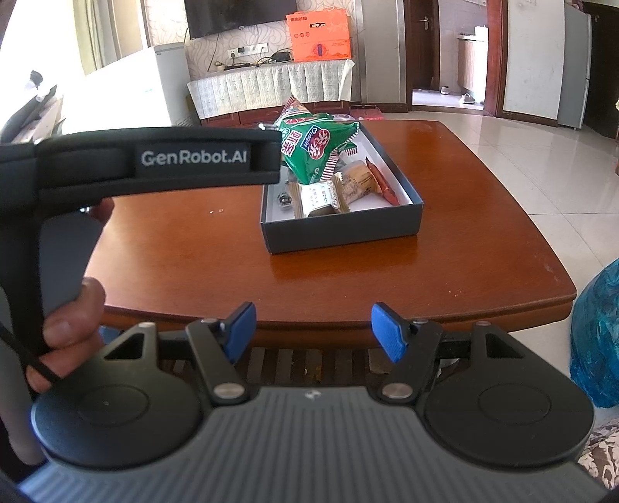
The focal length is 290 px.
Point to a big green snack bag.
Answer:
[313,149]

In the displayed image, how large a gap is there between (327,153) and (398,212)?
0.13 m

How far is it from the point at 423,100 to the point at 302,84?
152.0cm

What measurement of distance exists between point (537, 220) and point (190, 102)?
8.380 ft

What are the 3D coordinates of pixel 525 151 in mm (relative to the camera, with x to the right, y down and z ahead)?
(1511, -630, 1576)

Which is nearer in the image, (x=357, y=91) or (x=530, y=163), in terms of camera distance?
(x=530, y=163)

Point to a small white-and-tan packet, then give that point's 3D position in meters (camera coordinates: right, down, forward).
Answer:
[319, 199], at (0.006, -0.042, 0.307)

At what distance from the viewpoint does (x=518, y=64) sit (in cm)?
182.9

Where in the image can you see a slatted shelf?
[310, 362]

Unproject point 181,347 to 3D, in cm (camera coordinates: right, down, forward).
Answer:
(-4.3, 3.5, 8.1)

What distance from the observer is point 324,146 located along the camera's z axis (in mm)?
359

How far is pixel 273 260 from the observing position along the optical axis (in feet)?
1.05

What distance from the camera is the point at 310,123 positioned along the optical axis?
0.35 m

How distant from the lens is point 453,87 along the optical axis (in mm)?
3119

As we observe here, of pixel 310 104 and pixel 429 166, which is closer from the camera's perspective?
pixel 429 166

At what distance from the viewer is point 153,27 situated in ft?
5.81

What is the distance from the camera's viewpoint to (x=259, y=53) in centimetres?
201.6

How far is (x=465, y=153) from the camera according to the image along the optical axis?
1.577 feet

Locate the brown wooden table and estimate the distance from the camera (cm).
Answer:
(445,263), 29.1 cm

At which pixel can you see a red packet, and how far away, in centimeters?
[383, 184], 36.9 centimeters

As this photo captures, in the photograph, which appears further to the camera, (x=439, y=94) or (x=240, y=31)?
(x=439, y=94)

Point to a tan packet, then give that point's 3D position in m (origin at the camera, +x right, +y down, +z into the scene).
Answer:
[358, 182], at (0.057, -0.073, 0.362)

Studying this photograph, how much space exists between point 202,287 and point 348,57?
6.307 ft
